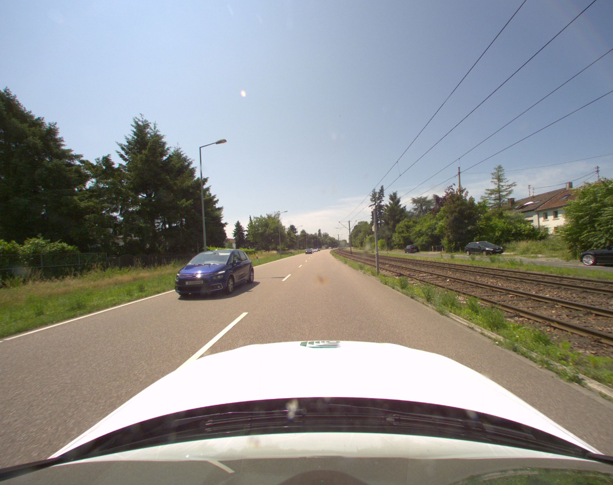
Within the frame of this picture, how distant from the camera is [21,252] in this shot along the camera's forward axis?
14.9 m

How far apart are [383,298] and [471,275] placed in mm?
6599

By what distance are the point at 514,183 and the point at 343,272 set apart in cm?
4088

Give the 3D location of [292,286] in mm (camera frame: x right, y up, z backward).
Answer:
(-524, -1763, -9899)

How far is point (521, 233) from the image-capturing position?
36.4 m

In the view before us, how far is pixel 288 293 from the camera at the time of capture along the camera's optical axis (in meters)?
8.50

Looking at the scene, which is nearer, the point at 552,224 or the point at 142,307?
the point at 142,307

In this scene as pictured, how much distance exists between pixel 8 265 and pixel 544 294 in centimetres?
2410

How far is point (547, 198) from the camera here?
44.5 metres

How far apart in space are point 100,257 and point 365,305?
884 inches

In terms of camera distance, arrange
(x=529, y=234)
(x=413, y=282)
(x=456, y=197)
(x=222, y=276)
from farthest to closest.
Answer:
(x=529, y=234), (x=456, y=197), (x=413, y=282), (x=222, y=276)

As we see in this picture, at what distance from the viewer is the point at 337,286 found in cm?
981

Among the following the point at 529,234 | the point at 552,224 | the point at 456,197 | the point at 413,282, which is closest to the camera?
the point at 413,282

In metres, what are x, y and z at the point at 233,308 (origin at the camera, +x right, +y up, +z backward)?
(-1.88, -1.71, -6.52)

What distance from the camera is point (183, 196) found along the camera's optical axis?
2797cm

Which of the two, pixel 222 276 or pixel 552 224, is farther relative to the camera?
pixel 552 224

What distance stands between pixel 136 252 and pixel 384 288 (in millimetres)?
24247

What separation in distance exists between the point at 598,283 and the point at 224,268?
12.9 m

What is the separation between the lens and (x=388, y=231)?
62137mm

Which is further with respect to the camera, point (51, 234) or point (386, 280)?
point (51, 234)

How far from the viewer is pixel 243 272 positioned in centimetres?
1035

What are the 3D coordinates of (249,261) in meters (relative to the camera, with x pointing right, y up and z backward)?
(-2.42, -0.79, -10.64)

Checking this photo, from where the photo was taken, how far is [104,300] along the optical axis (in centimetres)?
818
